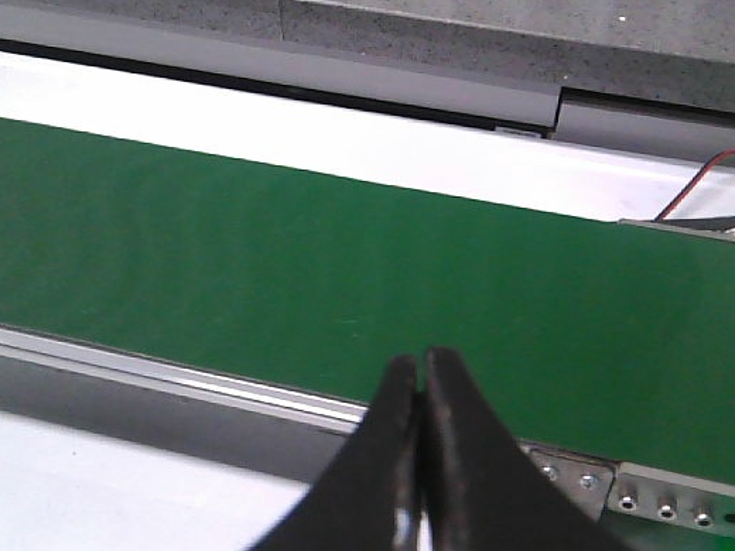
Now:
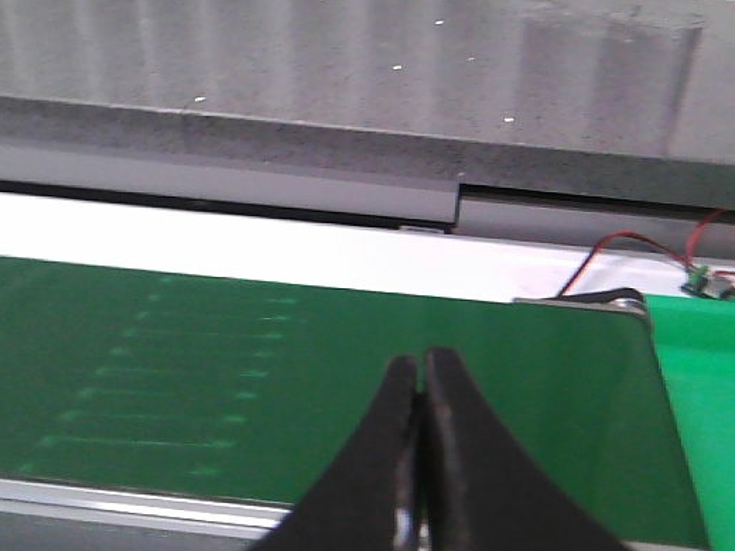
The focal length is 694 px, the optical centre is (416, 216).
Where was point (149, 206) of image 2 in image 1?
[243, 93]
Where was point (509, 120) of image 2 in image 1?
[622, 19]
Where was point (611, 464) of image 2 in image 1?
[717, 399]
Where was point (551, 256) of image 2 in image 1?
[657, 170]
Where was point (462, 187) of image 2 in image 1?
[566, 90]
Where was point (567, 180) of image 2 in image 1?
[681, 89]
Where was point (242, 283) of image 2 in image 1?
[342, 183]
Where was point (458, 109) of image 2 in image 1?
[567, 4]
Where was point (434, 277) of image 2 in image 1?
[528, 185]
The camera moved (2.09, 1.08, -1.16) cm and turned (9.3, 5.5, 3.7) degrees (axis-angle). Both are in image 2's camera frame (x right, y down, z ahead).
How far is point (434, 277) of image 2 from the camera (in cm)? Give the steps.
Match in image 1: (528, 185)
Lens distortion: small
With the camera's turn undone = (528, 185) rotated by (-9.3, -5.5, -3.7) degrees = (462, 293)
Parallax in x = 462 - 434 = 28 px
Pixels from centre = 462 - 416 = 46 px
Depth = (focal length · move right - pixels from centre · move ahead) / parallax = (694 · 2.09 - 46 · (-1.16)) / 28 = (1450.46 - (-53.36)) / 28 = 1503.82 / 28 = 53.7 cm
